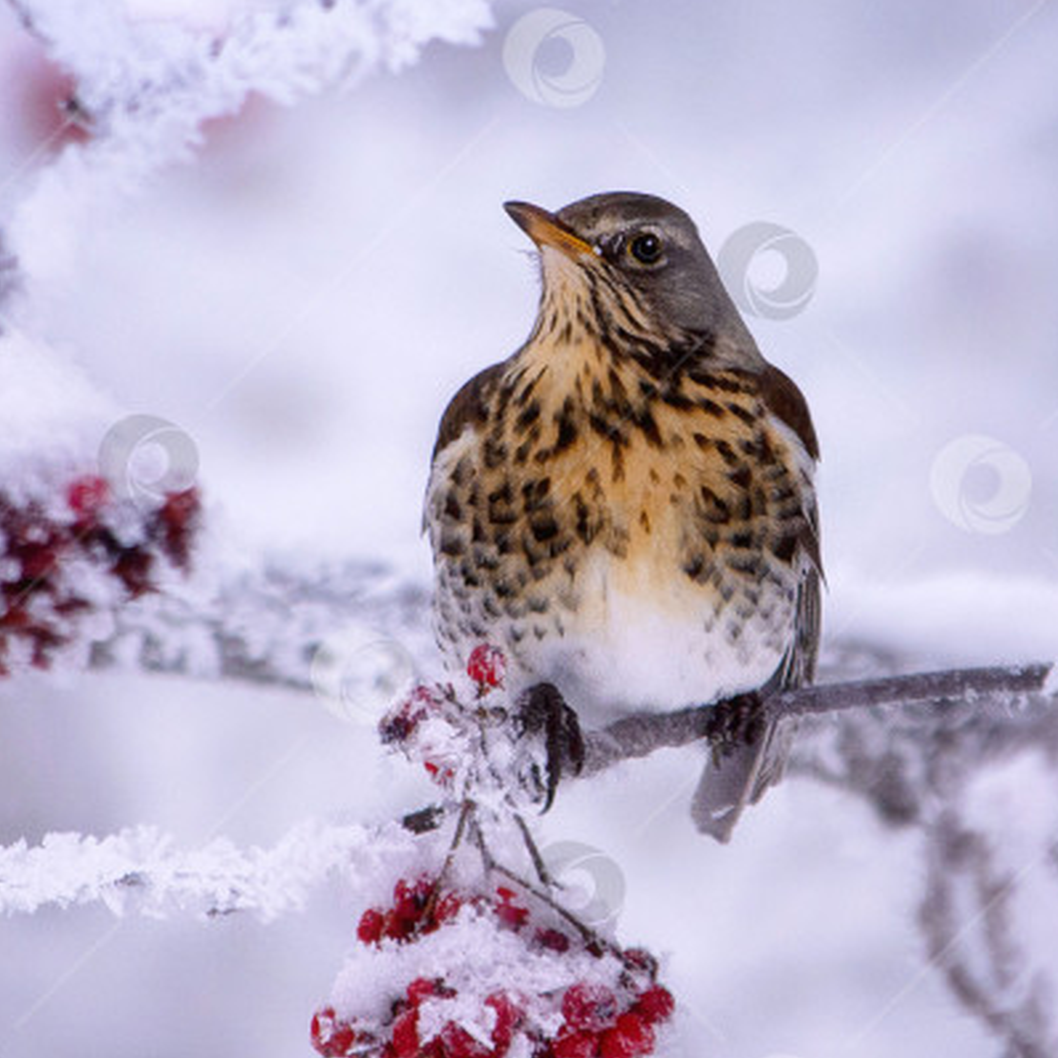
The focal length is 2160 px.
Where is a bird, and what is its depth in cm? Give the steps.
Position in the image: (631, 501)
Edges: (588, 198), (700, 830)
Size in the image = √((700 − 588)² + (830 − 198)²) = 642 px
True size ≈ 18.0 cm
Depth = focal length × true size ÷ size in the image = 2160 × 18.0 ÷ 642 = 60.6 cm
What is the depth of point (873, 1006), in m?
0.67
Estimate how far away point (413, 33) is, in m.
0.65
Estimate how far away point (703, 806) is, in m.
0.67
